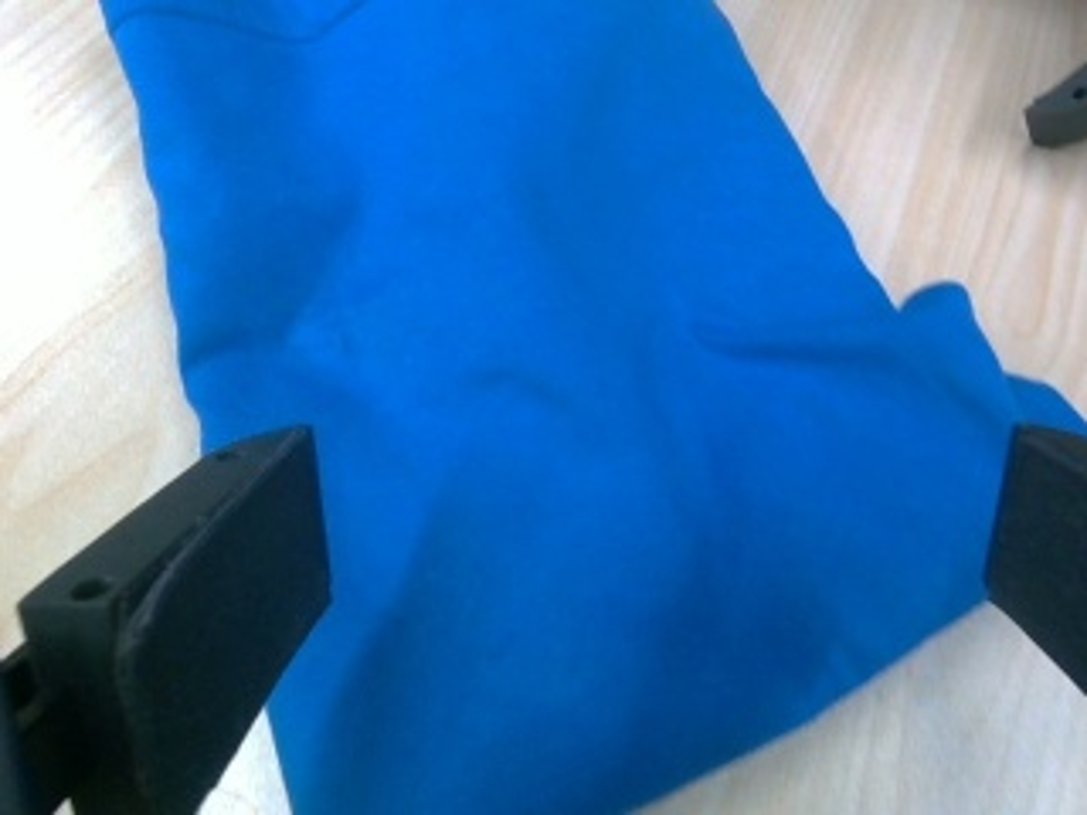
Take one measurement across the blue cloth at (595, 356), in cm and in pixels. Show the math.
Real size ≈ 14.2 cm
Opposite edges: (204, 442), (884, 293)
Size in the image = √((884 - 204)² + (442 - 293)²) = 696 px
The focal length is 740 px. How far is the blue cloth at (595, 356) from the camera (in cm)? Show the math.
Distance from the camera = focal length · real size / size in the image = 740 · 14.2 / 696 = 15.1 cm
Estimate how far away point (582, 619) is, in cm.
11.9
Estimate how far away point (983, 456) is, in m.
0.132
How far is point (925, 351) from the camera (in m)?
0.140
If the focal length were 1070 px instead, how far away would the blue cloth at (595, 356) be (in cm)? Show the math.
Distance from the camera = focal length · real size / size in the image = 1070 · 14.2 / 696 = 21.8 cm
